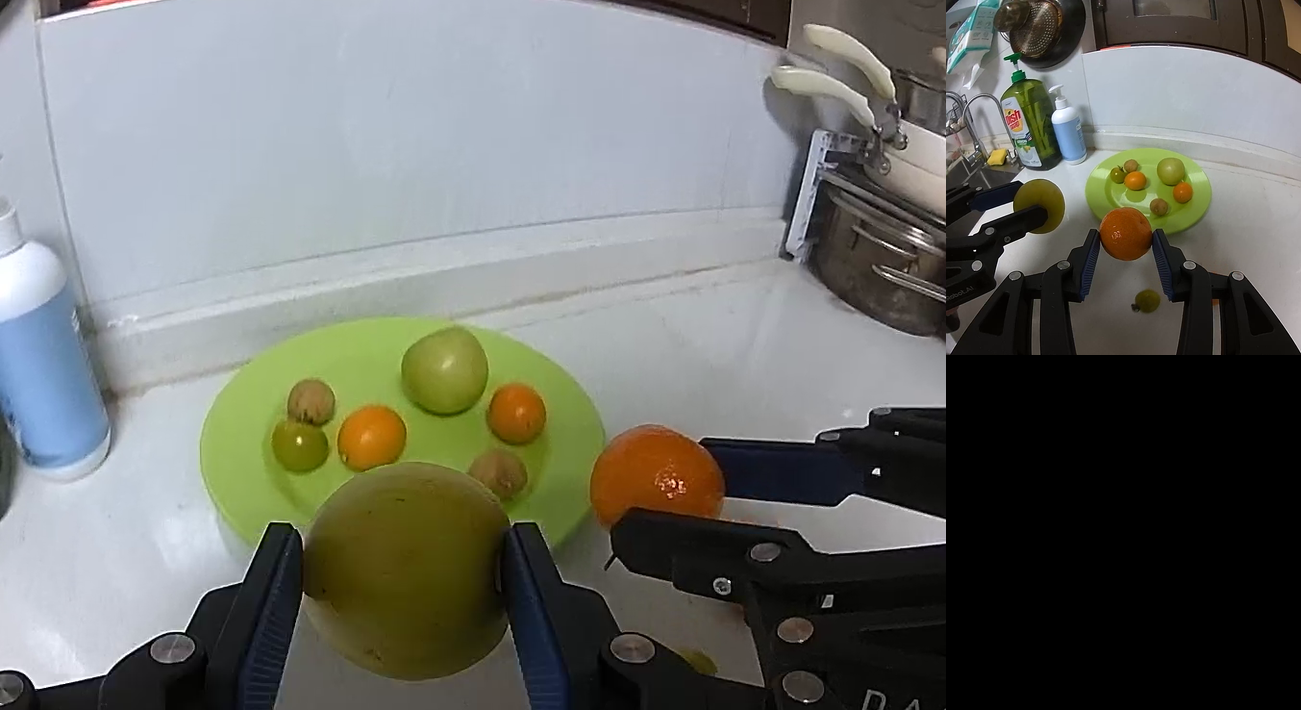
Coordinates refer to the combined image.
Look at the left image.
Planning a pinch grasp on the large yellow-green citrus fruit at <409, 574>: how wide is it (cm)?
Just about 3.7 centimeters.
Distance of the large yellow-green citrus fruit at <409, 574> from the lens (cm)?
Estimated at 10.2 centimeters.
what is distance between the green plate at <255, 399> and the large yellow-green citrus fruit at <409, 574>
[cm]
Estimated: 25.1 centimeters.
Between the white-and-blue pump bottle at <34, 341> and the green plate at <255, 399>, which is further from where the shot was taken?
The more distant is the green plate.
